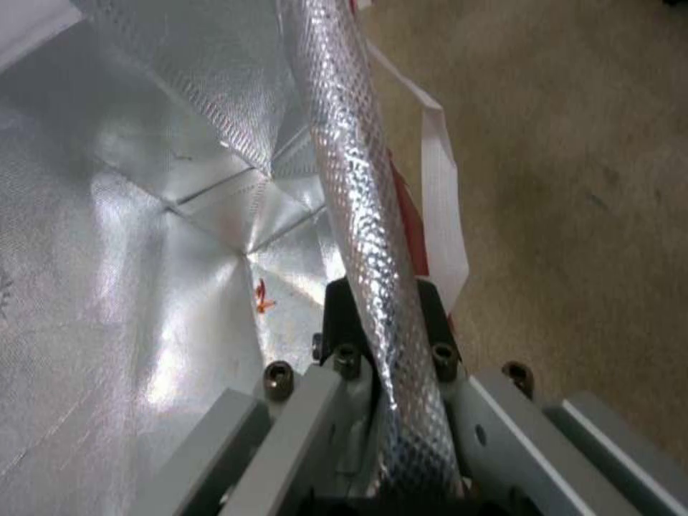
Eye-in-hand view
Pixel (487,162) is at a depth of 71.0 cm.
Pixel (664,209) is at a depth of 59.2 cm.
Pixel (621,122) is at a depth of 67.7 cm.
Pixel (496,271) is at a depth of 61.3 cm.
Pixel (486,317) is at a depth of 58.4 cm.
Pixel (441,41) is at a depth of 88.9 cm.
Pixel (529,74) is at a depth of 77.8 cm.
